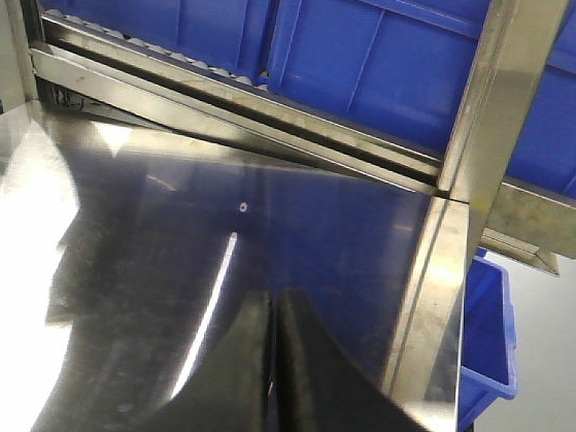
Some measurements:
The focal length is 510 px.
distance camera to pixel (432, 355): 16.3 inches
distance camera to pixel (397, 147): 25.5 inches
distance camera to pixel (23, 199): 20.7 inches
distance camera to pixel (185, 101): 26.5 inches
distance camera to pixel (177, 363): 15.1 inches
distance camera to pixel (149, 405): 14.0 inches
